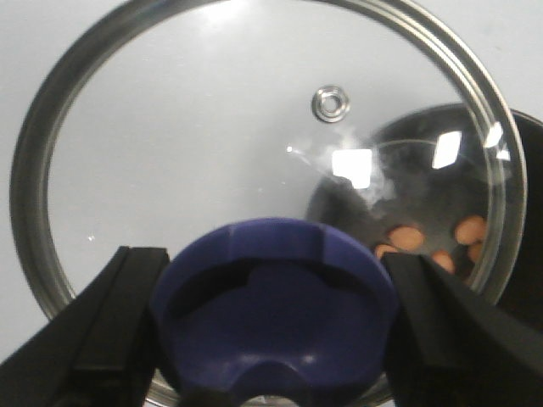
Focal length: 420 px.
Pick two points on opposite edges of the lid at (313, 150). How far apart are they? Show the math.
Real size ≈ 25.3 cm
Endpoints: (14, 161), (519, 143)
Apparent size = √((519 − 14)² + (161 − 143)²) = 505 px
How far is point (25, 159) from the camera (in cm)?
18.7
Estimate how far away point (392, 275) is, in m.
0.124
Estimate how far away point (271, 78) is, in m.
0.309
